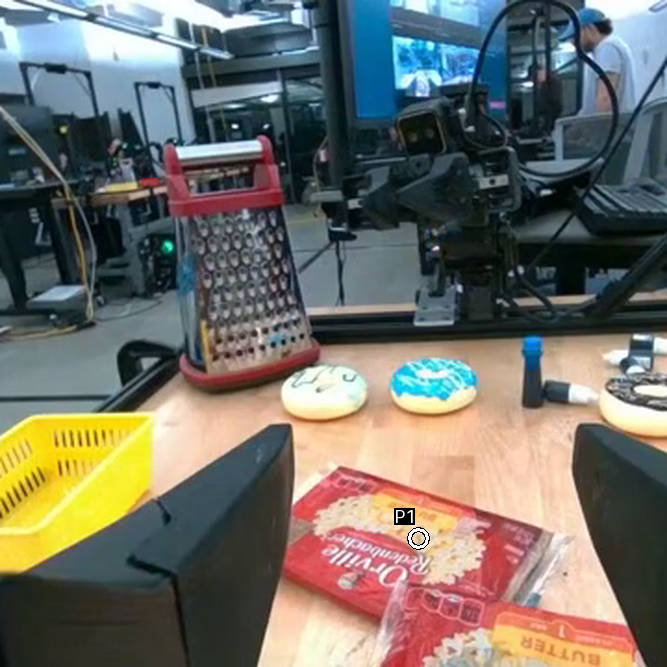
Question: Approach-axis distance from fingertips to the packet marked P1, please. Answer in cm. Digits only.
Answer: 20

